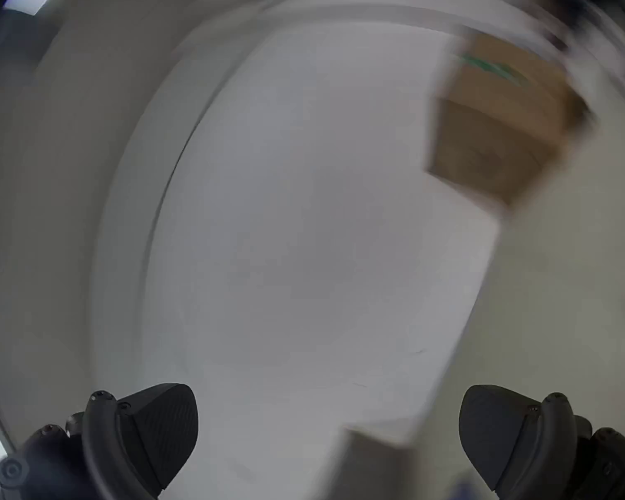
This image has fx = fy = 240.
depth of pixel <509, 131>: 0.5 meters
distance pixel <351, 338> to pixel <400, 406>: 0.5 meters
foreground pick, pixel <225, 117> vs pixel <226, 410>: pixel <226, 410>
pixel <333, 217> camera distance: 1.3 meters
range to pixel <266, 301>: 1.5 meters
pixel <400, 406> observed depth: 1.0 meters
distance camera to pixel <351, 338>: 1.2 meters
